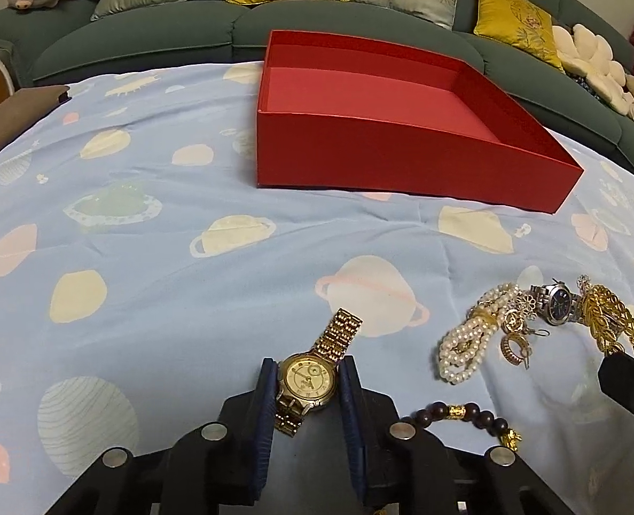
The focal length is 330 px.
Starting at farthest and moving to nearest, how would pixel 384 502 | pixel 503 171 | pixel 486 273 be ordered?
pixel 503 171
pixel 486 273
pixel 384 502

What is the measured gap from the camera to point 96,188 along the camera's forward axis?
7.13 inches

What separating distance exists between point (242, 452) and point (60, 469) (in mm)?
88

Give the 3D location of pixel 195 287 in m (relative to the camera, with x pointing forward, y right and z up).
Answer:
(0.142, -0.055, -0.013)

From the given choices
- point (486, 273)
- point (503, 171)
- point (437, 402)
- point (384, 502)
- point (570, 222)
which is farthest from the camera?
point (570, 222)

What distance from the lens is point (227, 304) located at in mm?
139

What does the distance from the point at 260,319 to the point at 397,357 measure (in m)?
0.06

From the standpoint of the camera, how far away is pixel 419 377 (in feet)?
0.42

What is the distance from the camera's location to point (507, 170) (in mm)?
189

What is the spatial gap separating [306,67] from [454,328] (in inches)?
13.03

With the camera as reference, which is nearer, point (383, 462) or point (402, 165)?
point (383, 462)

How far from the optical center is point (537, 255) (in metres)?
0.18

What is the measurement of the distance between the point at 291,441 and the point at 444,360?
0.07 metres

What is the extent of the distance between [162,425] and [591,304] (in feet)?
0.81

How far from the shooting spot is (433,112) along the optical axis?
12.02 inches

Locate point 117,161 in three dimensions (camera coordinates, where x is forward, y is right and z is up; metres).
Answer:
(0.202, -0.144, 0.073)

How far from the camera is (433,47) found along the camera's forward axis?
745 mm

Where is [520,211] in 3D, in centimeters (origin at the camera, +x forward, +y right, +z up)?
(21.4, 15.2, 3.8)

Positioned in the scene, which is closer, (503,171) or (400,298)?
(400,298)

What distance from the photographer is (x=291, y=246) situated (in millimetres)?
165

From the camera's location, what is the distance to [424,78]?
35.6cm

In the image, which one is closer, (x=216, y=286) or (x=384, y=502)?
(x=384, y=502)

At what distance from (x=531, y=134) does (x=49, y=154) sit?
1.392 feet
